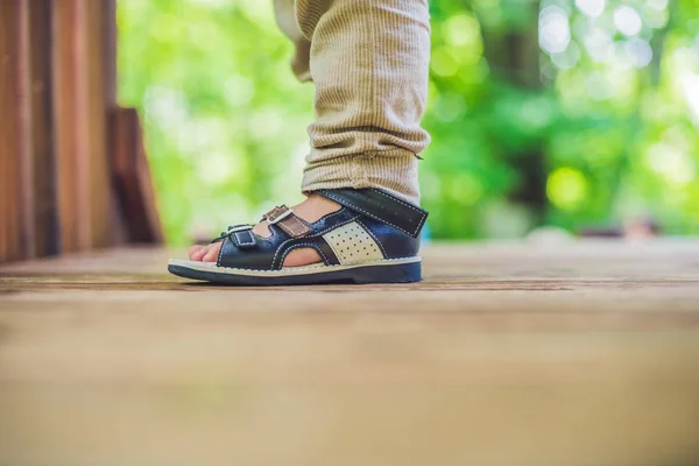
Measured end to end, the white sole edge @ 287,270 is approximately 0.156 meters.
A grasp on the navy blue sandal @ 333,238 requires a jaw opening of about 0.058 meters.
The sandal strap @ 380,207 measures 0.018 meters across.
